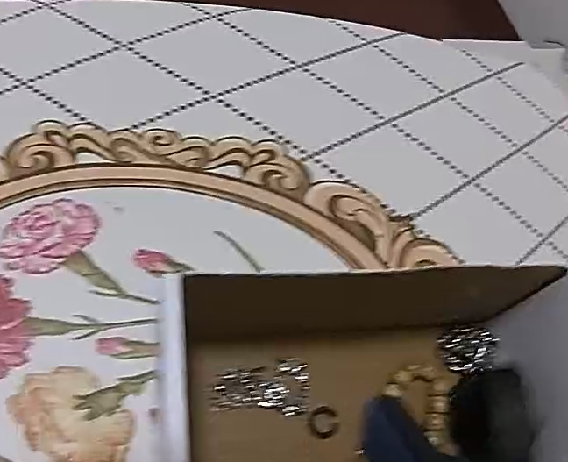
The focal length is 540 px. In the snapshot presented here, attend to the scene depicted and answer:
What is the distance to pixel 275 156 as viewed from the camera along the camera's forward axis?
0.927ft

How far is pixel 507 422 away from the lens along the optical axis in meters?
0.211

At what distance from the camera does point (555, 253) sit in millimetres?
313

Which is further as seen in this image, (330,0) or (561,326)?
(330,0)

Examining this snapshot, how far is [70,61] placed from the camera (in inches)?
10.87

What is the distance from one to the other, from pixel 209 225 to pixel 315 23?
17.3 centimetres

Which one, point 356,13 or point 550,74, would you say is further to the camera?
point 356,13

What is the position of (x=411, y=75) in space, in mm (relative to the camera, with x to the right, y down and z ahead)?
(88, -102, 344)

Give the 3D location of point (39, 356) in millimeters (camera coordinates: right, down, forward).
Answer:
(-101, 53, 204)

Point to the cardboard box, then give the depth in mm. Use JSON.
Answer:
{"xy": [175, 446], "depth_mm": 141}

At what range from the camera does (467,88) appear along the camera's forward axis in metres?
0.356

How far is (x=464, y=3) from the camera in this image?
4.010 feet

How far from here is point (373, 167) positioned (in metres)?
0.298

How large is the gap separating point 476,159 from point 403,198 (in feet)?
0.232

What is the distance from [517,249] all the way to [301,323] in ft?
0.526

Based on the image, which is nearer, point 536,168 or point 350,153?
point 350,153

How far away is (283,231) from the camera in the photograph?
0.263m

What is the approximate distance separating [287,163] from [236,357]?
0.108 meters
